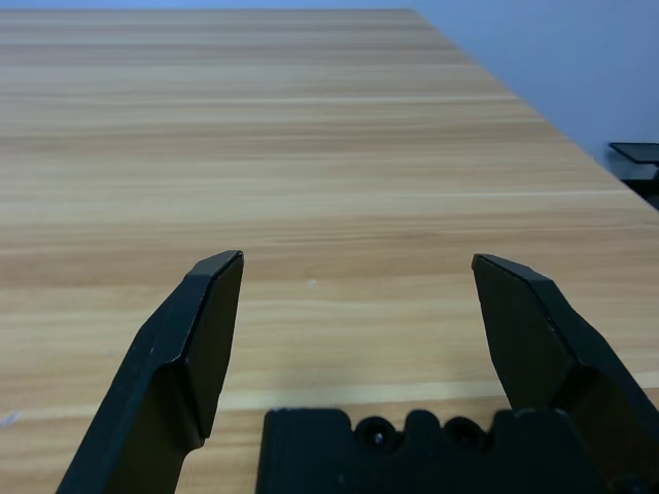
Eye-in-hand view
Given 39 centimeters, is pixel (196, 217) nearer the camera than that? Answer yes or no.
Answer: Yes
Looking at this photo, what's the depth of pixel (270, 153)? Tell me briefly.
Answer: 32.7 centimeters or so.
Depth comparison between pixel (604, 430) and pixel (618, 56): which is farther? Answer in a sentence.
Answer: That would be pixel (618, 56).
At what distance from the camera does pixel (402, 130) appear? Tell me briefly.
Answer: About 36.2 centimeters.
How far into the scene is pixel (532, 138), counting from the camera? Tell me briefly.
Answer: Approximately 35.7 centimeters.
